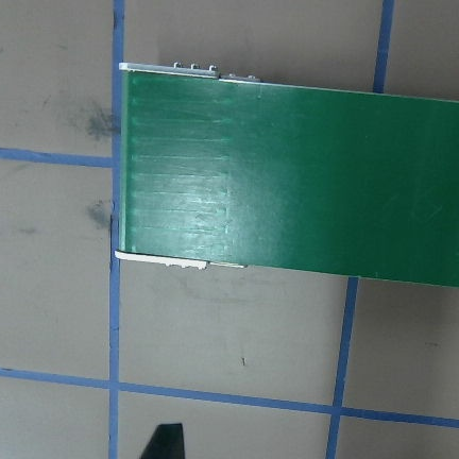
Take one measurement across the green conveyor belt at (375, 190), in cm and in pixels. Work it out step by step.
Real size ≈ 14.7 cm
Endpoints: (367, 276), (385, 94)
Size in pixels = sqrt((385 - 367)^2 + (276 - 94)^2) = 183 px
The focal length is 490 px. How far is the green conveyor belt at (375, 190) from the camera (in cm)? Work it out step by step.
Distance from the camera = focal length * real size / size in pixels = 490 * 14.7 / 183 = 39.4 cm
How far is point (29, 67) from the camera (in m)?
0.463
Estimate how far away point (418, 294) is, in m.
0.490
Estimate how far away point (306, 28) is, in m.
0.442
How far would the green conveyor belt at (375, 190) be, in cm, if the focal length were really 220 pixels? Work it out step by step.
Distance from the camera = focal length * real size / size in pixels = 220 * 14.7 / 183 = 17.7 cm
